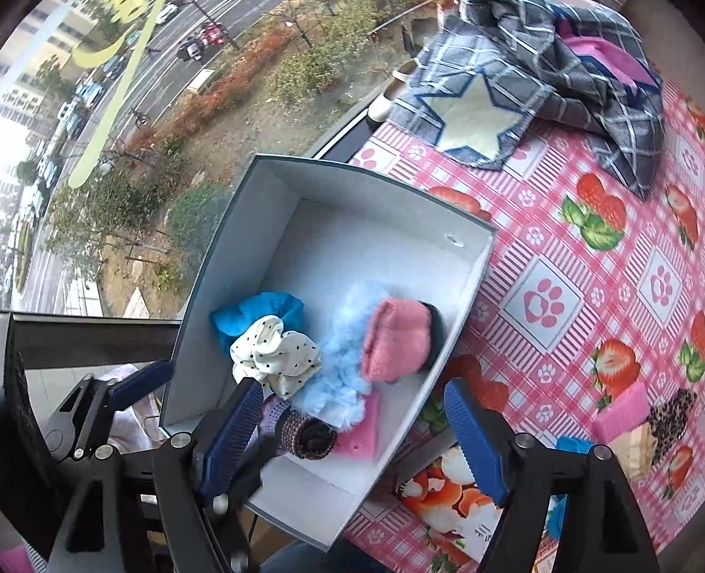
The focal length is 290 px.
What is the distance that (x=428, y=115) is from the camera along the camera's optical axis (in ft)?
0.883

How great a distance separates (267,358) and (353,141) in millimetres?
680

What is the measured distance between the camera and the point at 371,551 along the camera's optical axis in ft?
0.711

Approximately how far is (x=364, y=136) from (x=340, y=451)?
2.387 ft

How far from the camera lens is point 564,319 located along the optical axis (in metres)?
0.225

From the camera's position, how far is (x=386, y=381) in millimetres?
254

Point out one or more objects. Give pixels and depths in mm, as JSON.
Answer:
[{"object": "pink strawberry tablecloth", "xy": [586, 264], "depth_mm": 223}, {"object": "pink knitted hat", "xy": [397, 340], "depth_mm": 211}, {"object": "printed packet", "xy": [449, 501], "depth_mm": 176}, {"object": "star", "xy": [482, 112], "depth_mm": 247}]

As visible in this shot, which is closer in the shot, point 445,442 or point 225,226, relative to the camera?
point 445,442

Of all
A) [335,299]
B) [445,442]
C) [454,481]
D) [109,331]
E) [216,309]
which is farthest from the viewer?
[109,331]

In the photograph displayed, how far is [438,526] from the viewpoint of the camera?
0.573ft

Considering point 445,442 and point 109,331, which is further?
point 109,331

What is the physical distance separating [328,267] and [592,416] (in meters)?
0.323

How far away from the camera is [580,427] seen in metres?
0.202

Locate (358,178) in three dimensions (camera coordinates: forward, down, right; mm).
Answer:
(210, -81, 5)

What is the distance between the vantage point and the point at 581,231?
8.96 inches

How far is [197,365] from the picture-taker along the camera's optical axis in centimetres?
25.3

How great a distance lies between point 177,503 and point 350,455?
231mm

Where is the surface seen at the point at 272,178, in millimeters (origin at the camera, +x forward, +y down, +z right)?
(255, -102, -75)
